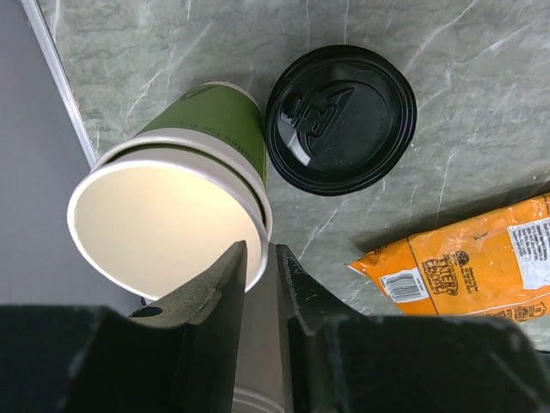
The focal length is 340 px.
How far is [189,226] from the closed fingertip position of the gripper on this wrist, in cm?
3.8

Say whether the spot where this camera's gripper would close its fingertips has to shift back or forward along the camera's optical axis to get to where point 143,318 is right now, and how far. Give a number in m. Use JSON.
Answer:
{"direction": "back", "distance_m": 0.082}

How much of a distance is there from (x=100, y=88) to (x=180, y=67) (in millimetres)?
63

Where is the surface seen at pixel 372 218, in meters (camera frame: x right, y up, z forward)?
(0.086, -0.009, 0.294)

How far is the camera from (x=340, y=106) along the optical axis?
0.678 feet

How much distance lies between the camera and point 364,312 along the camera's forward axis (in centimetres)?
38.1

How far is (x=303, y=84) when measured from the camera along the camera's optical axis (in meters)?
0.195

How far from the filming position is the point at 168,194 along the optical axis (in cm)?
15.2

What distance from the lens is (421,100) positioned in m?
0.226

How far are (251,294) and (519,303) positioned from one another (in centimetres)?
23.3

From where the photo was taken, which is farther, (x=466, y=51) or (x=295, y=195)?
(x=295, y=195)

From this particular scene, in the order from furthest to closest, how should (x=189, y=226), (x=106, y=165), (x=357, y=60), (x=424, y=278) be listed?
(x=424, y=278) → (x=357, y=60) → (x=189, y=226) → (x=106, y=165)

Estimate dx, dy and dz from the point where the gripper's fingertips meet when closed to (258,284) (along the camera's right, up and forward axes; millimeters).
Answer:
(-7, -47, 139)

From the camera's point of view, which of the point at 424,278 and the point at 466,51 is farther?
the point at 424,278

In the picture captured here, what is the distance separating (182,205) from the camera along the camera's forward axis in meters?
0.156

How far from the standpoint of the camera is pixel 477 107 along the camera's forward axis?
0.226 m

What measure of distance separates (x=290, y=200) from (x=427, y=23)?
0.157 meters

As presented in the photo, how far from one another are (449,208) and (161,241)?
233 mm

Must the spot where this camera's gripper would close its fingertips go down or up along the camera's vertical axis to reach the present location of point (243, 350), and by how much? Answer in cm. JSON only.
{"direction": "down", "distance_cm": 8.2}

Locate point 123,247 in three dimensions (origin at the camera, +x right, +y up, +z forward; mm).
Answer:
(-72, -19, 160)

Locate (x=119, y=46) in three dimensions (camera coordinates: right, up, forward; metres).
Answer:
(-0.101, 0.106, 0.218)

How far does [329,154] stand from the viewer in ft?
0.750

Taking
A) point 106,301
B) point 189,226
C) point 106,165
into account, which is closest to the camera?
point 106,165

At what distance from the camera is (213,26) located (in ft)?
0.678

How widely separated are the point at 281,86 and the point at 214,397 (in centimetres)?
17.0

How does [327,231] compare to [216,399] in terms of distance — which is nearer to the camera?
[216,399]

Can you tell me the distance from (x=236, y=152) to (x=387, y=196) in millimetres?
174
